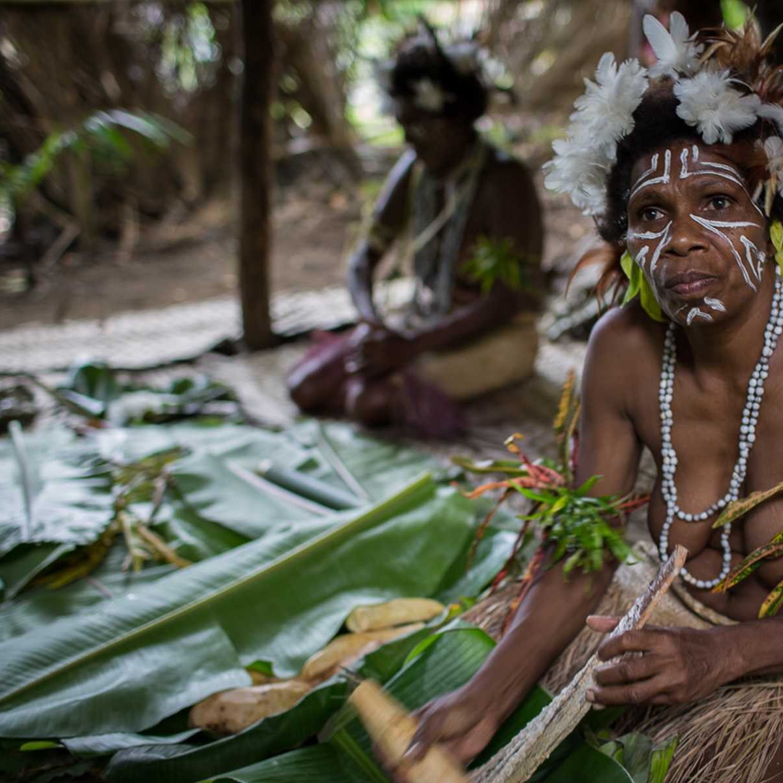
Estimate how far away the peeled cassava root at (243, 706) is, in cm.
189.5
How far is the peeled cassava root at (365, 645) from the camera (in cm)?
206.8
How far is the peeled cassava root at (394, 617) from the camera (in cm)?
216.6
